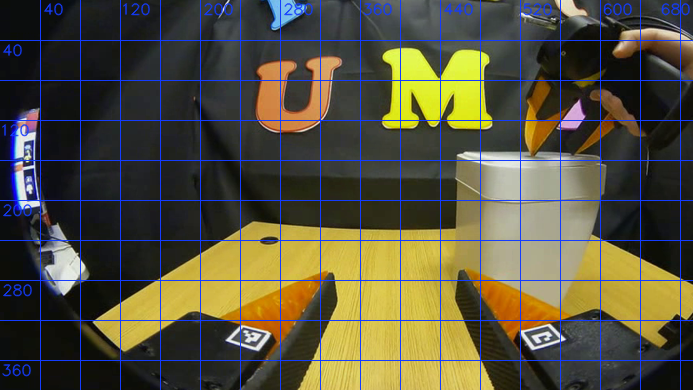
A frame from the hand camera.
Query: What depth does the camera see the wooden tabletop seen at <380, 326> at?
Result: 32.4 centimetres
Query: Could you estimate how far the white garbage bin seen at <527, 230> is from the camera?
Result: 23.0 centimetres
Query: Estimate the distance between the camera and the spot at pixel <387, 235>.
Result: 69.7 centimetres
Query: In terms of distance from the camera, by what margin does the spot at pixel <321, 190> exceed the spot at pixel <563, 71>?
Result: 62.5 centimetres
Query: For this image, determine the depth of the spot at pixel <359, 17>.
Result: 64.9 centimetres
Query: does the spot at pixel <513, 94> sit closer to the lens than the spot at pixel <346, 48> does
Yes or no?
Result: Yes
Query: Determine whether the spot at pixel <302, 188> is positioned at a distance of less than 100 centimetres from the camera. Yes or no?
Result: Yes
